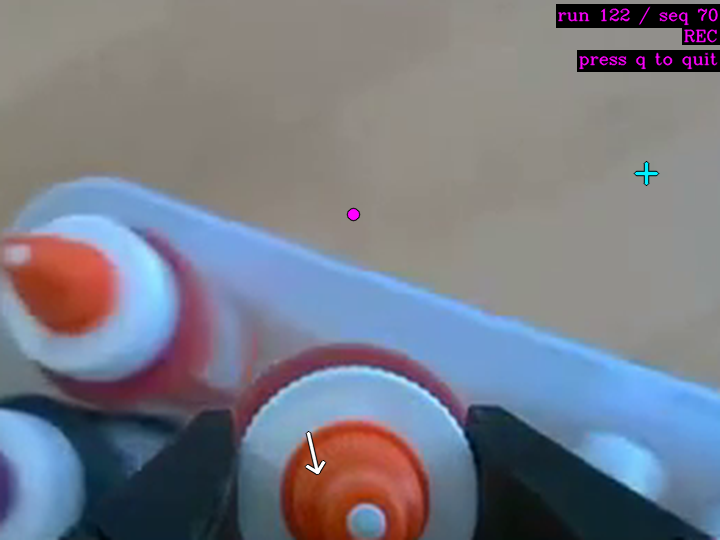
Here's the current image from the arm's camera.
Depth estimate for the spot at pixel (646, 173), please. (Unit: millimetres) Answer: 252 mm
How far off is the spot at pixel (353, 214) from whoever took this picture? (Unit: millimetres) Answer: 251 mm
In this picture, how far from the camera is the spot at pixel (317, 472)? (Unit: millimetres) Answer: 90 mm
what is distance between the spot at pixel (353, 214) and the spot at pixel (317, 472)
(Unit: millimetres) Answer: 165 mm
